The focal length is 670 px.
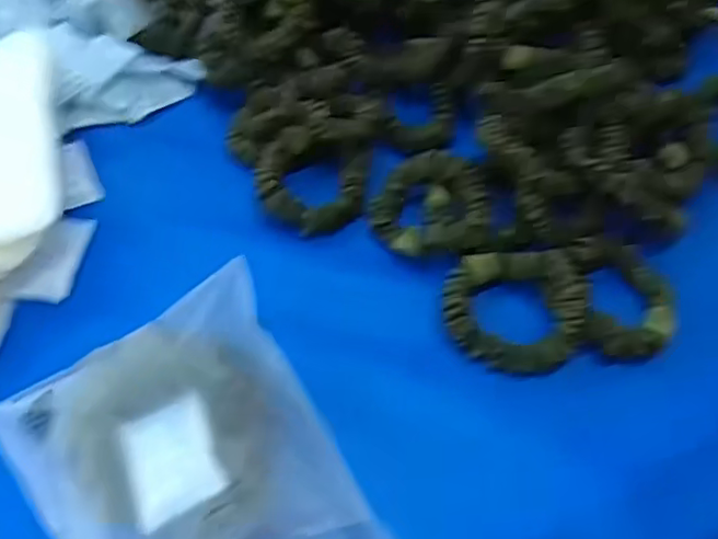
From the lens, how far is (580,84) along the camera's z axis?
0.35m

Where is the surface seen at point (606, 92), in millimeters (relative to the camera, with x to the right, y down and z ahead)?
(132, -94, 352)

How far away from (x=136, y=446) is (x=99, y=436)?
1.7cm

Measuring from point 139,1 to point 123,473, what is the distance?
0.994ft

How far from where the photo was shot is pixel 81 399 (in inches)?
11.27

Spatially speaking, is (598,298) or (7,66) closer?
(598,298)

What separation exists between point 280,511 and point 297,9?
0.28m

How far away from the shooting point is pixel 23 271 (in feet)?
1.13

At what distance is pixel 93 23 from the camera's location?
17.50 inches

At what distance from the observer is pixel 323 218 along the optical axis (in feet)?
1.19

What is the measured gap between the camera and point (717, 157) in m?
0.38

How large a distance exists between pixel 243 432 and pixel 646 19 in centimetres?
34.0

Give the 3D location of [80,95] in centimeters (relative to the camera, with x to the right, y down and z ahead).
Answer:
(-16.7, -10.5, 41.4)

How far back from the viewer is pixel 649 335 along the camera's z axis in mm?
317

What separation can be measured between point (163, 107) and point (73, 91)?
0.170 ft

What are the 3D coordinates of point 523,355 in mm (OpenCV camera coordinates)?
(79, 41, 317)

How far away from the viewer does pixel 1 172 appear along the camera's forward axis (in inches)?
14.40

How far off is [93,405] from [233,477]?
70 mm

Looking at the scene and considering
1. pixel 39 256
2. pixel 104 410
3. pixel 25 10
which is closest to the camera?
pixel 104 410

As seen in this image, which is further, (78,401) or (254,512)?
(78,401)

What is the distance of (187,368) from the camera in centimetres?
28.1

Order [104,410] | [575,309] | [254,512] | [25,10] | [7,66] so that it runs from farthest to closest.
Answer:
[25,10]
[7,66]
[575,309]
[104,410]
[254,512]

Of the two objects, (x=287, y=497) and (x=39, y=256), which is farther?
(x=39, y=256)
